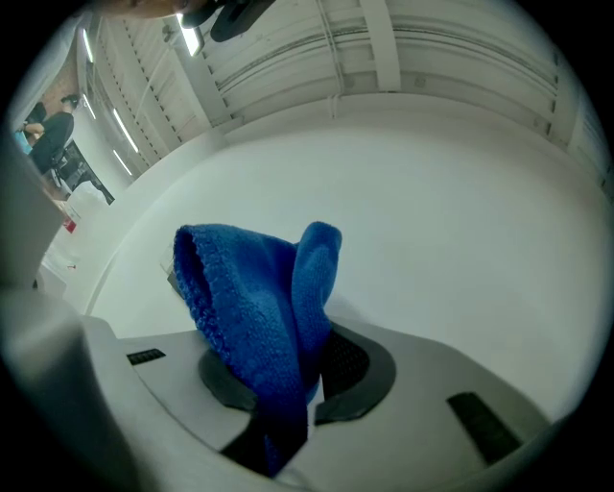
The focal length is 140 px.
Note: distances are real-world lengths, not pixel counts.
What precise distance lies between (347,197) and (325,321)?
17.4cm

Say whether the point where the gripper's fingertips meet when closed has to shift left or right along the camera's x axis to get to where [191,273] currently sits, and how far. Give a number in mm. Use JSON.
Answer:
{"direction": "left", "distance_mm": 45}

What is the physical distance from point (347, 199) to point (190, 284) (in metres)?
0.20

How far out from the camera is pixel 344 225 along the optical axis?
16.7 centimetres

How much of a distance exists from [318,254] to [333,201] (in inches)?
5.62

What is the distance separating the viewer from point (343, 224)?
169 mm

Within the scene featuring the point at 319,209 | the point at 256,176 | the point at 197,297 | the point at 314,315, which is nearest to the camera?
the point at 197,297

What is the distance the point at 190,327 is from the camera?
0.14 m

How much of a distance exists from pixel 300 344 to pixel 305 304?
0.03 metres

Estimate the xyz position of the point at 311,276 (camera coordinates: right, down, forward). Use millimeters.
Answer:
(2, 18, 78)

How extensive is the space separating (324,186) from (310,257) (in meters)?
0.19

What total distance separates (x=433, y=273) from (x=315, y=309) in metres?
0.10

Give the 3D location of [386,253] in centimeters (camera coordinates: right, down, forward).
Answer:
(7.3, 1.0, 12.5)

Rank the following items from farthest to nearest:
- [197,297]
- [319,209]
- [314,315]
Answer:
[319,209] > [314,315] > [197,297]

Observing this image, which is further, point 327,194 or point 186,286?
point 327,194

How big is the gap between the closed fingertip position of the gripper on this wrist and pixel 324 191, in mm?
185

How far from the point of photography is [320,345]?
0.241 feet

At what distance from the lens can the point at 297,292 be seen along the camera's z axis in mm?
76

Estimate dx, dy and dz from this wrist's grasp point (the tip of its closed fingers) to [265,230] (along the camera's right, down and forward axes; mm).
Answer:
(-56, -72, 103)

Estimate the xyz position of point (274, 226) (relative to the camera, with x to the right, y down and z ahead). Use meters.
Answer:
(-0.048, -0.024, 0.209)

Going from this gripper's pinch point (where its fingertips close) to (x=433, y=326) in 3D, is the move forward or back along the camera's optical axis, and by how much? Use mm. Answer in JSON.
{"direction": "back", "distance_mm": 31}

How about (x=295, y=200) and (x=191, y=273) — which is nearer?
(x=191, y=273)

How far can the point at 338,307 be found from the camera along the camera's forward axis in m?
0.11

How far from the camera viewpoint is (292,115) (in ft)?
2.41

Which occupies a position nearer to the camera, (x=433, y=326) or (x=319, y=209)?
(x=433, y=326)

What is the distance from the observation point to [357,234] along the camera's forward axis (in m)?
0.15

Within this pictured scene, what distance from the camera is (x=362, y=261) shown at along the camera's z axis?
0.13m
